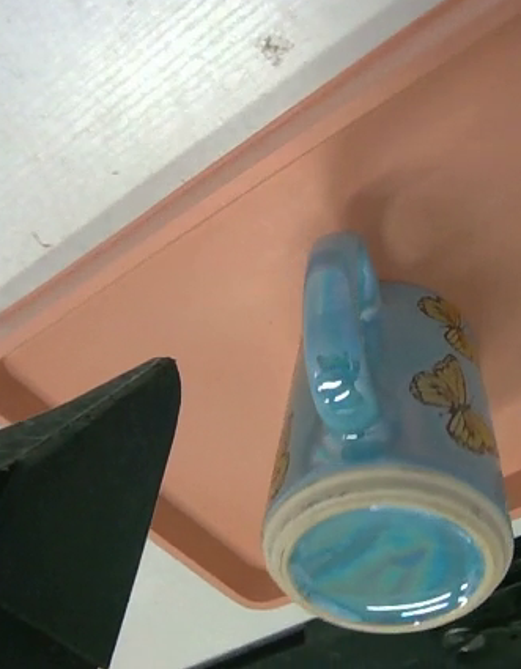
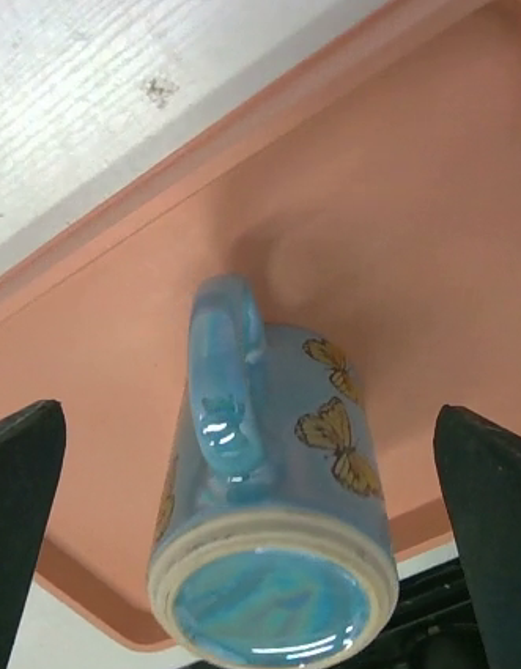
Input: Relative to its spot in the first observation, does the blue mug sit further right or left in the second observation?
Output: Left
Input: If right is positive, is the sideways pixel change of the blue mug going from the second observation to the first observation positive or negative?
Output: Positive
